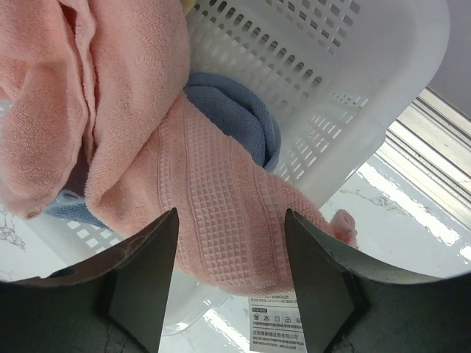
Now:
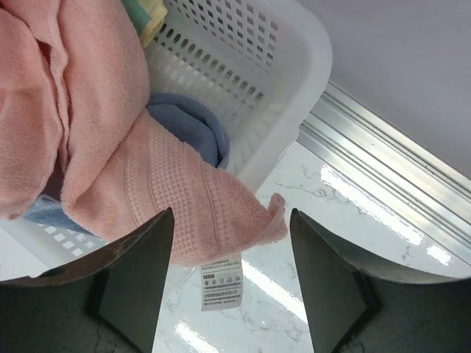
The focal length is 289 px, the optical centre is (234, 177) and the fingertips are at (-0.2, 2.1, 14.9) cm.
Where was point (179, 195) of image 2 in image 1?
[225, 206]
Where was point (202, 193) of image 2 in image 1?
[257, 207]
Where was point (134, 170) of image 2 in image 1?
[169, 167]
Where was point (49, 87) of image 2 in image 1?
[74, 62]
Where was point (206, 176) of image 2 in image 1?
[260, 187]
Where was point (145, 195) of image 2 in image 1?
[182, 201]
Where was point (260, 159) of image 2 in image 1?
[330, 168]
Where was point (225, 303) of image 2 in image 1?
[282, 347]
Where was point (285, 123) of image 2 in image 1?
[367, 124]
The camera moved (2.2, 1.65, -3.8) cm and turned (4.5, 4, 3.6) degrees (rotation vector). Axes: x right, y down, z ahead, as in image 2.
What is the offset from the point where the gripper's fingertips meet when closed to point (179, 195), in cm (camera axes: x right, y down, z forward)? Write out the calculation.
Same point in image 1: (225, 206)
Lens distortion: small
Corrected for the turn = (225, 206) rotated by (-4.5, -4, -3.6) degrees = (207, 230)
Disparity in y = 230 - 195 = 35 px
Pixels from centre = 230 - 177 = 53 px
Depth = (focal length * move down - pixels from centre * move ahead) / disparity = (289 * 1.65 - 53 * (-3.8)) / 35 = (476.85 - (-201.4)) / 35 = 678.25 / 35 = 19.4 cm
Right of the camera = (x - centre x) * depth / focal length = (179 - 234) * 19.4 / 289 = -3.7 cm
Down from the camera = (y - centre y) * depth / focal length = (195 - 177) * 19.4 / 289 = 1.2 cm
Offset = (right, down, depth) - fingertips = (-3.7, 1.2, 19.4) - (-0.2, 2.1, 14.9) = (-3.5, -0.9, 4.5) cm
Between the fingers? no
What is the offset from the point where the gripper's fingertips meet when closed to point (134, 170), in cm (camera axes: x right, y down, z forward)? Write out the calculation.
Same point in image 1: (169, 167)
Lens distortion: small
Corrected for the turn = (169, 167) rotated by (-4.5, -4, -3.6) degrees = (148, 195)
Disparity in y = 195 - 170 = 25 px
Pixels from centre = 195 - 177 = 18 px
Depth = (focal length * move down - pixels from centre * move ahead) / disparity = (289 * 1.65 - 18 * (-3.8)) / 25 = (476.85 - (-68.4)) / 25 = 545.25 / 25 = 21.8 cm
Right of the camera = (x - centre x) * depth / focal length = (134 - 234) * 21.8 / 289 = -7.5 cm
Down from the camera = (y - centre y) * depth / focal length = (170 - 177) * 21.8 / 289 = -0.5 cm
Offset = (right, down, depth) - fingertips = (-7.5, -0.5, 21.8) - (-0.2, 2.1, 14.9) = (-7.3, -2.6, 6.9) cm
Between the fingers? no
